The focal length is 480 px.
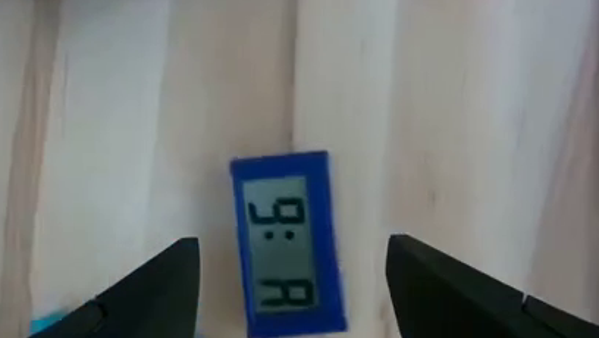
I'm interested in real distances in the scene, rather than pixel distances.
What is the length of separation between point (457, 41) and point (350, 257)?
0.302ft

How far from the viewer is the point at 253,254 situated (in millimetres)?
167

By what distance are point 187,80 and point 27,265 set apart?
9.7cm

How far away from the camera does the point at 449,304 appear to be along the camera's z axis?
3.15 inches

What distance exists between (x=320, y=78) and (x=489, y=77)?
0.209 feet

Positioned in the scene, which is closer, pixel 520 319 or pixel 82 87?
pixel 520 319

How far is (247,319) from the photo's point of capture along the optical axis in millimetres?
165

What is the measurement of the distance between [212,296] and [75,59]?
0.108 m

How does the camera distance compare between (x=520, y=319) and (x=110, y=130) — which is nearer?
(x=520, y=319)

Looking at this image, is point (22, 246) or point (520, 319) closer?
point (520, 319)

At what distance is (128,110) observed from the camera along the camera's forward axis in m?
0.184

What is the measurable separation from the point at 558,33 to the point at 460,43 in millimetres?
37

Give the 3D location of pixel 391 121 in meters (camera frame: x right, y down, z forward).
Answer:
(0.034, -0.018, 0.186)

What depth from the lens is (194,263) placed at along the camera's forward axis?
94 millimetres

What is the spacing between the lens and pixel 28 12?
18.7cm

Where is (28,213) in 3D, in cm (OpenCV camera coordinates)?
(-10.7, 1.8, 18.1)

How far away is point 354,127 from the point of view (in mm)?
185

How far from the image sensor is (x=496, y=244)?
0.598 feet

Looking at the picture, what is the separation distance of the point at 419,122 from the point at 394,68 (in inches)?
0.90

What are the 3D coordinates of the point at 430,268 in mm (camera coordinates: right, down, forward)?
(24, 18, 88)

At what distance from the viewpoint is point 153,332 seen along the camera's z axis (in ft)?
0.228
